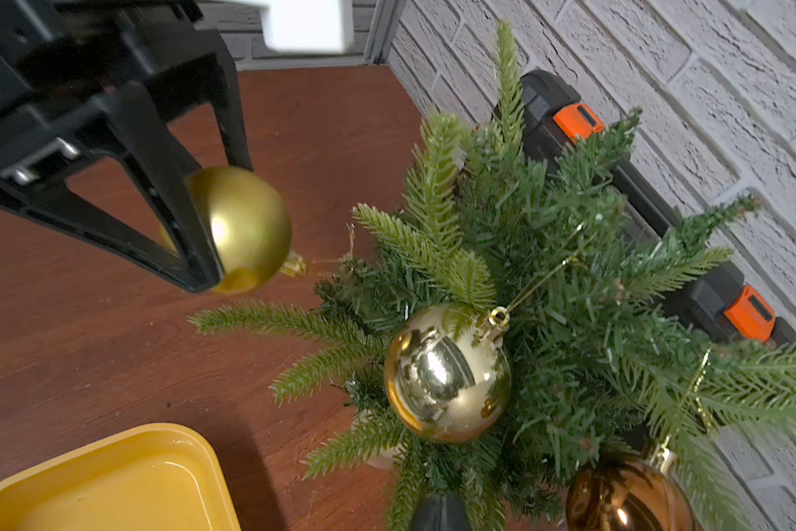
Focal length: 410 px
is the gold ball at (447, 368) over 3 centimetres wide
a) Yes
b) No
a
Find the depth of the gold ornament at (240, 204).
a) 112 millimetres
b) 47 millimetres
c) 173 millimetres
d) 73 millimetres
c
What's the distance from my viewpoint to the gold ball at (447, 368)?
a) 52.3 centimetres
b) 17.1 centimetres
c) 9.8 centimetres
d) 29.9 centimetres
b
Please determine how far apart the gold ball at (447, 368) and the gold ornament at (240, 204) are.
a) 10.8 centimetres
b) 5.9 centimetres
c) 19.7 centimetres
a
